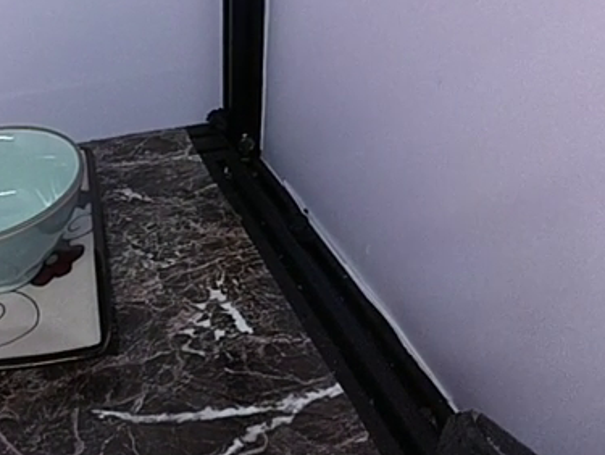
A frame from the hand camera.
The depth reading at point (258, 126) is 51.0 centimetres.
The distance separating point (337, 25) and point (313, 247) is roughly 16.0 centimetres.
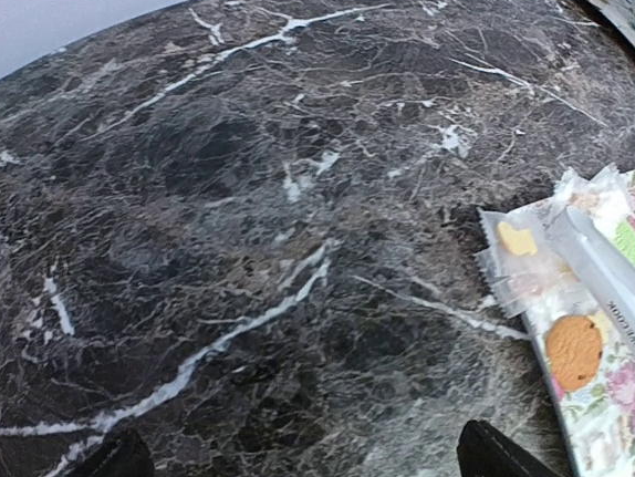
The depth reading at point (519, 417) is 16.9 centimetres.
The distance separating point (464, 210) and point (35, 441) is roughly 27.7 centimetres.
